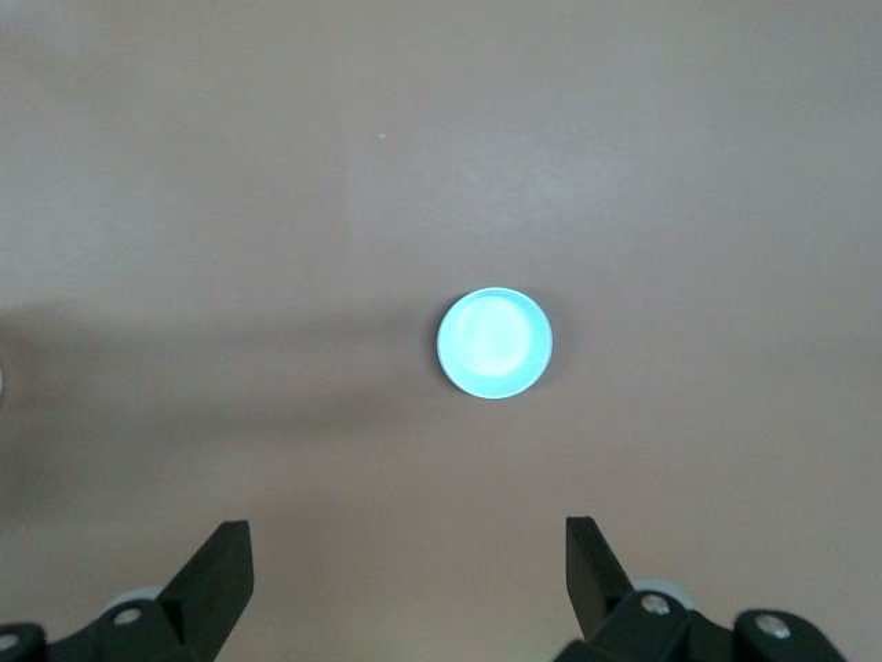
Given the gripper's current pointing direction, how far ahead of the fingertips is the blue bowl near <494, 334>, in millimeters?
442
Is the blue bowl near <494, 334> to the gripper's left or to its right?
right
